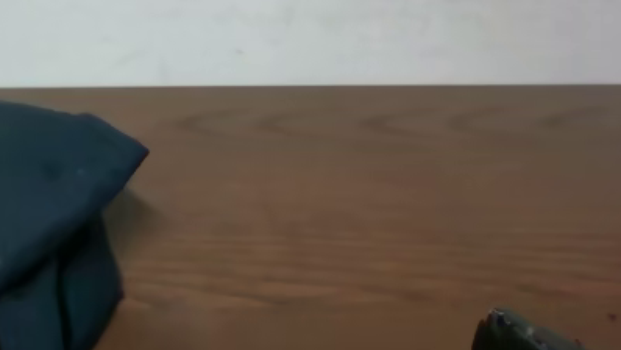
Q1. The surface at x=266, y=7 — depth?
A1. 56.5cm

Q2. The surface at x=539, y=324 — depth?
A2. 33.6cm

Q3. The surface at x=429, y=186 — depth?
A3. 45.6cm

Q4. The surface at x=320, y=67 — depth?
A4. 61.5cm

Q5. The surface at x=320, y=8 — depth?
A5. 57.6cm

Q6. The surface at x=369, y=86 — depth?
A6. 62.8cm

